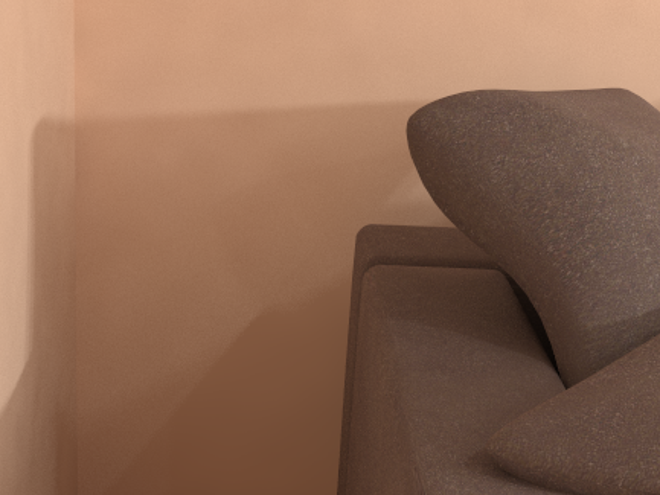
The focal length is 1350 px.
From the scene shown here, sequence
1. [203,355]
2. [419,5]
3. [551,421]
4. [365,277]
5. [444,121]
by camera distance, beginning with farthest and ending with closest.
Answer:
[203,355], [419,5], [365,277], [444,121], [551,421]

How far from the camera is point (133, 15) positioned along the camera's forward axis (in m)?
2.76

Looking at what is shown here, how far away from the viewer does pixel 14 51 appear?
2.10m

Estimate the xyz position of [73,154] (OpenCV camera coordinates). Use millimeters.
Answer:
(-536, -195, 2822)

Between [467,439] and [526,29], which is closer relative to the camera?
[467,439]

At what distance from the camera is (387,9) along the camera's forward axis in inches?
110

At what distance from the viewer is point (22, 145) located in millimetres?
2197

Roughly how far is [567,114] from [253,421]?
4.02ft

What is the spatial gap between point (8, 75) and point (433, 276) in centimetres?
80

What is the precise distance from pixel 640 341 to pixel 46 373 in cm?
114

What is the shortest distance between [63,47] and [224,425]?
0.93m

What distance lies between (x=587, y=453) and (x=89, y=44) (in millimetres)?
1571

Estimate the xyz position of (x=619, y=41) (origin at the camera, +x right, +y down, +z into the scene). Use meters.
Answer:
(0.58, -0.41, 2.82)

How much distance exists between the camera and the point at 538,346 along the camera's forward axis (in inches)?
81.7

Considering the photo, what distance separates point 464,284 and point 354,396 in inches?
11.8

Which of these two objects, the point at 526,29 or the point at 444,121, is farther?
the point at 526,29

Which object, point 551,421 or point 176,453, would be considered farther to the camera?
point 176,453

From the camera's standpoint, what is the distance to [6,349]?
2.11 meters

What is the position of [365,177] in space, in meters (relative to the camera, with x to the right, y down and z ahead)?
(0.07, -0.15, 2.88)

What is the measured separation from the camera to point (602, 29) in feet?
9.23

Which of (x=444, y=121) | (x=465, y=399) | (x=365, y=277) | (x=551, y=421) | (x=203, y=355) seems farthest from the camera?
(x=203, y=355)

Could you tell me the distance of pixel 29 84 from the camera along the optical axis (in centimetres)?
225

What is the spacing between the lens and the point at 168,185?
287 centimetres
